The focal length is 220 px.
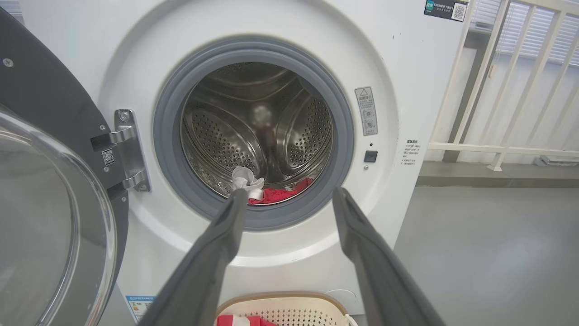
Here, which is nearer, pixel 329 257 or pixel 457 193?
pixel 329 257

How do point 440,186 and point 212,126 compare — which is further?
point 440,186

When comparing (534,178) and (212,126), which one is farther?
(534,178)

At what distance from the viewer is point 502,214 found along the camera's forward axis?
1.104 meters

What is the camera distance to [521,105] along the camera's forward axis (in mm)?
1340

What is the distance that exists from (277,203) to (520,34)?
1742 millimetres

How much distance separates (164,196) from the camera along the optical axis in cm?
38.7

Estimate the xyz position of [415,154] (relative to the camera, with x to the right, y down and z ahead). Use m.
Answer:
(0.218, -0.033, 0.381)

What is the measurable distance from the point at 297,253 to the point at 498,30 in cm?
164.7

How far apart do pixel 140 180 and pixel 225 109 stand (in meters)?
0.383

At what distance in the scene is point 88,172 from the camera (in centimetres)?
19.5

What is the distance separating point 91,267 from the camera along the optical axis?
0.802 feet

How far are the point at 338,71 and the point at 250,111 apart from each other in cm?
41.0

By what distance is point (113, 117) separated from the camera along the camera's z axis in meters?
0.319

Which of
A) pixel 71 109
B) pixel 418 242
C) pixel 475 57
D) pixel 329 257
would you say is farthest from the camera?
pixel 475 57

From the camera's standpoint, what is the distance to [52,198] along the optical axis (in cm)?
21.6

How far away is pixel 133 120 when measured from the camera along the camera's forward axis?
0.325 meters

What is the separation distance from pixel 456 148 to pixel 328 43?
161.4 centimetres

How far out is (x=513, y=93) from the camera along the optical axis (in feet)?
4.428

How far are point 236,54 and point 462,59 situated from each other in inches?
62.37

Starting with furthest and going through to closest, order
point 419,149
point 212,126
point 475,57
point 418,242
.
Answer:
point 475,57 → point 418,242 → point 212,126 → point 419,149

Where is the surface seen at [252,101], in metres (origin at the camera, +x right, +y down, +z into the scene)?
(-0.114, -0.221, 0.674)

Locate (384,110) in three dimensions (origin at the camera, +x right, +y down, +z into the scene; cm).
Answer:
(15.4, -10.3, 35.7)
